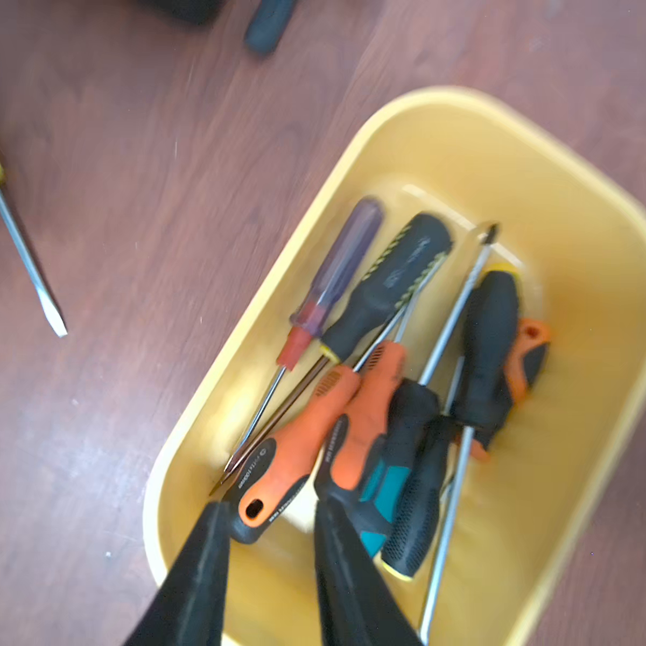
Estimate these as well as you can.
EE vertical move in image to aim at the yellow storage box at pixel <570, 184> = up
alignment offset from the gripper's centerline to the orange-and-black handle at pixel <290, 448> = right 0.7 cm and down 5.2 cm
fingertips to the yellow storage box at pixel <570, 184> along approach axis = 12.0 cm
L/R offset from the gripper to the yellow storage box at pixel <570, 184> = right 14.0 cm
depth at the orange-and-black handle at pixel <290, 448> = 18.7 cm
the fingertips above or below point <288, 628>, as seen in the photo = above
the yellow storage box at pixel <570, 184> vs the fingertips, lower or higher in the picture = higher
